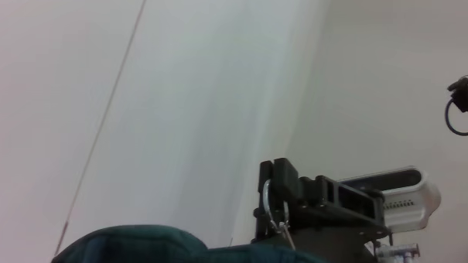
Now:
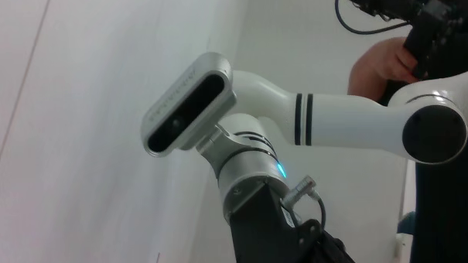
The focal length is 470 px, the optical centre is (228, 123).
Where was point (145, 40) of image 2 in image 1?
[230, 31]
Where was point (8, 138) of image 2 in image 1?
[109, 117]
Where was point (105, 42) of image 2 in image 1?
[194, 32]
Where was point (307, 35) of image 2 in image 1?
[393, 29]
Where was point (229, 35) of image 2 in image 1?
[311, 29]
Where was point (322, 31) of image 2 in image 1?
[409, 25]
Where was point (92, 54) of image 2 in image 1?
[182, 43]
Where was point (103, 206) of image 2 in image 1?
[185, 188]
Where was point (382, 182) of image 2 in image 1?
out of view
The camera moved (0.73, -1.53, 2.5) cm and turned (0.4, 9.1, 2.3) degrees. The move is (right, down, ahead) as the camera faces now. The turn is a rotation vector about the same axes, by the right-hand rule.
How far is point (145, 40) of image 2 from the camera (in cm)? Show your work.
Match in image 1: (230, 31)
Lens distortion: small
Without the rotation = (230, 31) rotated by (-0.4, -9.1, -2.3) degrees = (151, 35)
Disparity in x = 151 - 145 = 6 px, too small to triangulate
Estimated depth: about 92.5 cm
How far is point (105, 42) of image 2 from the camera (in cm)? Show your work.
Match in image 1: (194, 32)
Lens distortion: small
Without the rotation = (194, 32) rotated by (-0.4, -9.1, -2.3) degrees = (114, 36)
Disparity in x = 114 - 105 = 9 px, too small to triangulate
Estimated depth: about 77.8 cm
